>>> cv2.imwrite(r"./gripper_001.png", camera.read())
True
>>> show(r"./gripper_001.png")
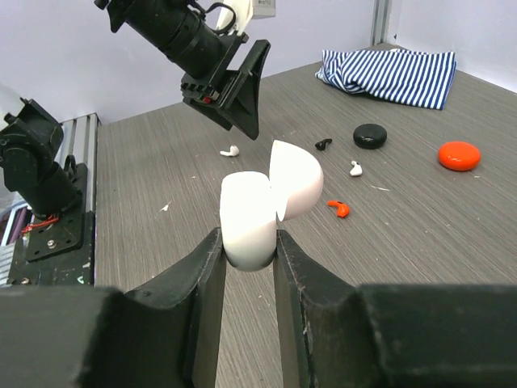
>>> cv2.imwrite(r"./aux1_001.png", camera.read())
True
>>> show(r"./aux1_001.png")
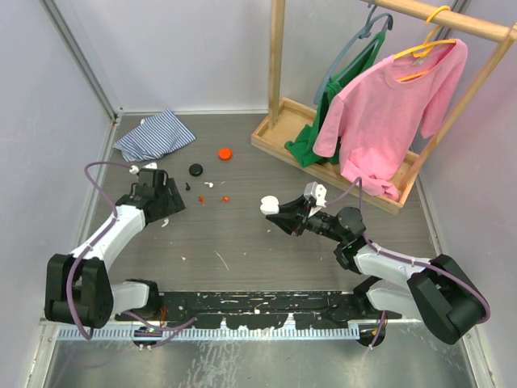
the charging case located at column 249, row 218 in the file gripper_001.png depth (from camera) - 11.2 centimetres
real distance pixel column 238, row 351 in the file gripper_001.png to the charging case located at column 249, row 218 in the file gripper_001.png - 22.3 centimetres
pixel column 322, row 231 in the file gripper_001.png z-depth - 37.7 centimetres
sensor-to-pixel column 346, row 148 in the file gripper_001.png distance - 48.5 centimetres
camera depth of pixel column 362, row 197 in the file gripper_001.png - 40.6 centimetres
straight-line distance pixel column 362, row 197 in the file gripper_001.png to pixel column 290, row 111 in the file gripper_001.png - 25.3 centimetres
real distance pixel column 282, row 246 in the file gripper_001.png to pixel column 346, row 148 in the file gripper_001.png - 40.1 centimetres
